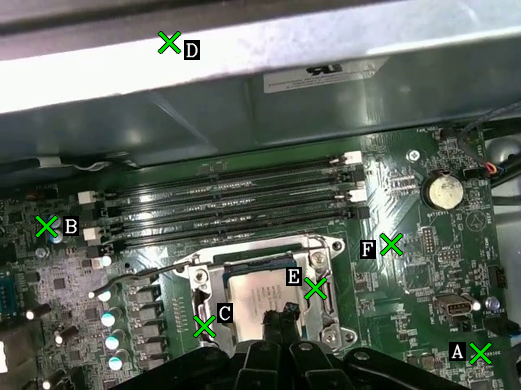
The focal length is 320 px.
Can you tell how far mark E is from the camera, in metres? That's 0.187 metres.
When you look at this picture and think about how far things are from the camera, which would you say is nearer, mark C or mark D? Pretty sure it's mark D.
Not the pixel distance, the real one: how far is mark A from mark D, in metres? Looks like 0.239 metres.
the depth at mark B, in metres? Roughly 0.195 metres.
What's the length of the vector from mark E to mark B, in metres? Looks like 0.166 metres.
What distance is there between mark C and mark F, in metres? About 0.119 metres.
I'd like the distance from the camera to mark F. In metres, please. Depth: 0.192 metres.
